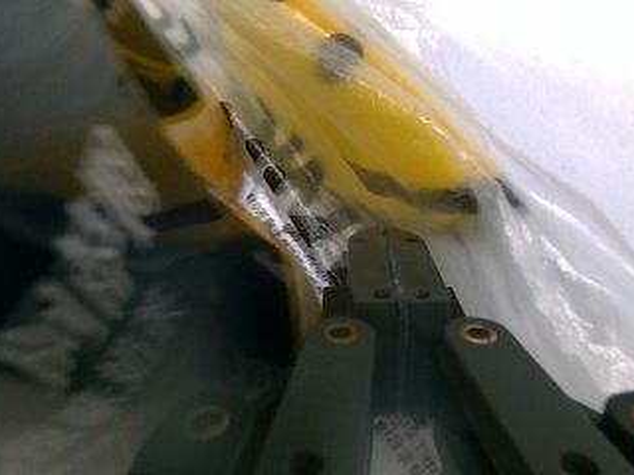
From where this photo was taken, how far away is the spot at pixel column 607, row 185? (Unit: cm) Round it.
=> 11 centimeters
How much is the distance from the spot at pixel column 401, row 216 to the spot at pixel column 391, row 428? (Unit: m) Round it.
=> 0.05 meters
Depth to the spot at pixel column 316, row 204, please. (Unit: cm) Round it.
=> 11 centimeters
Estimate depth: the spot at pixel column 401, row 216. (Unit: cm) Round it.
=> 11 centimeters
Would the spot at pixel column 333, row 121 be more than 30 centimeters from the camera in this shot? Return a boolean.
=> False
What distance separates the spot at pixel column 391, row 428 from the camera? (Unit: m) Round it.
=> 0.08 meters
